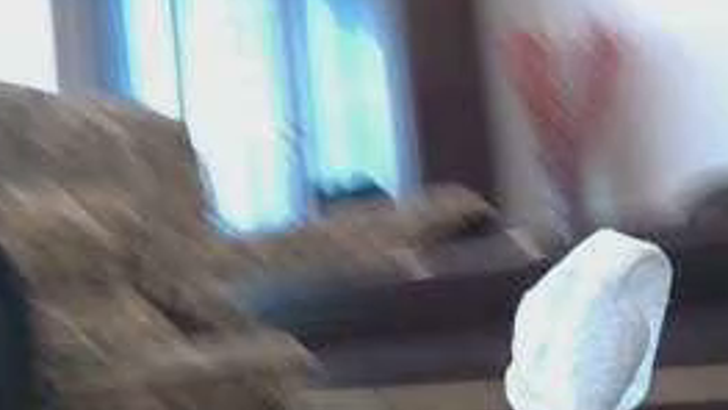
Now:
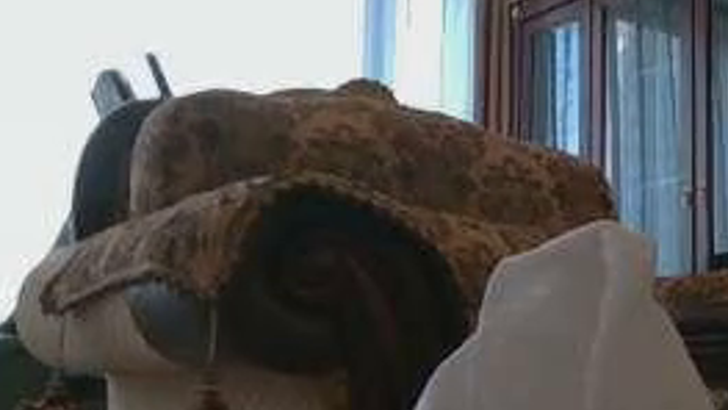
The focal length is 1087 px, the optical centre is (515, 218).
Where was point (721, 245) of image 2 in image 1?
[324, 182]
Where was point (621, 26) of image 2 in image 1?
out of view
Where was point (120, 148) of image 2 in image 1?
out of view
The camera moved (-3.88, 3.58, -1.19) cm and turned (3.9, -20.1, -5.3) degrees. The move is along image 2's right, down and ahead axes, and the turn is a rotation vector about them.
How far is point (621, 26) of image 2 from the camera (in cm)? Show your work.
Same point in image 1: out of view, so can't triangulate
Depth ~ 390.2 cm
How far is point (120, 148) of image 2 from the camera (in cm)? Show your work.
Same point in image 1: out of view, so can't triangulate
Depth ~ 190.2 cm
